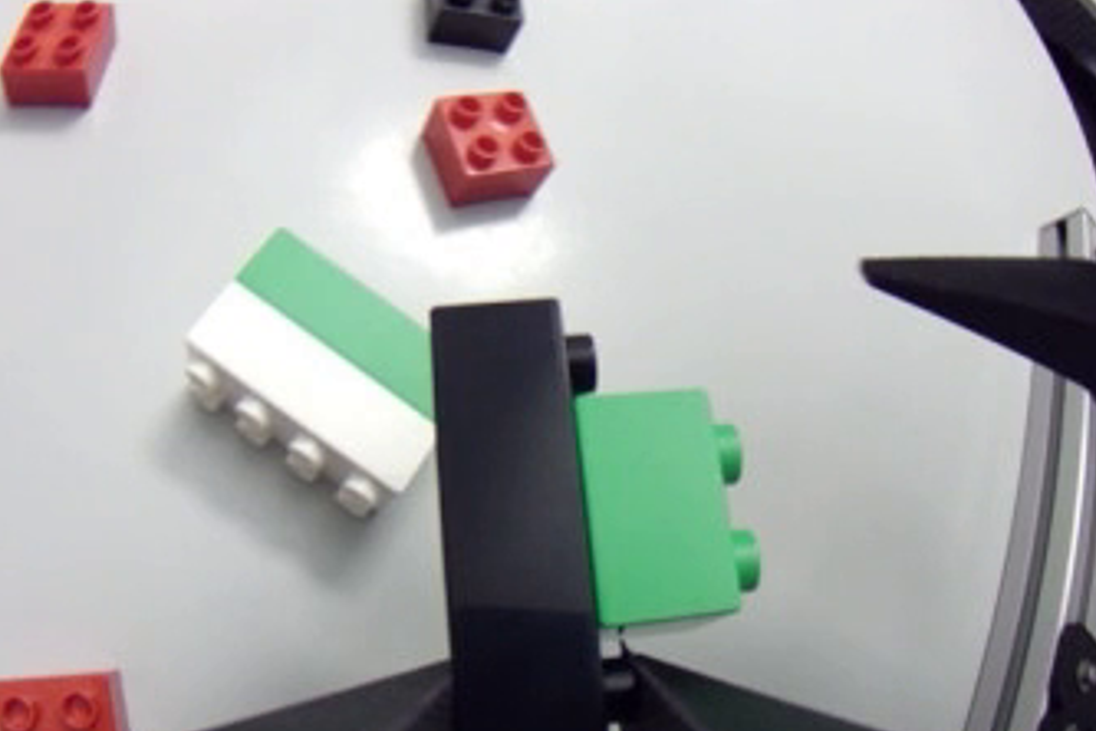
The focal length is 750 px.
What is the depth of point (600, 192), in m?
0.248
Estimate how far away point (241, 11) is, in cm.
21.0
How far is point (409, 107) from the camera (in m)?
0.227
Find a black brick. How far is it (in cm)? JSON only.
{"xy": [508, 498], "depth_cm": 11.0}
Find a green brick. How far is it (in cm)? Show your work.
Location: (663, 515)
Opposite edges: (654, 391), (682, 620)
Apparent size = √((682 - 654)² + (620 - 391)²) = 231 px
Real size ≈ 3.5 cm
Depth = focal length × real size / apparent size = 750 × 3.5 / 231 = 11.4 cm
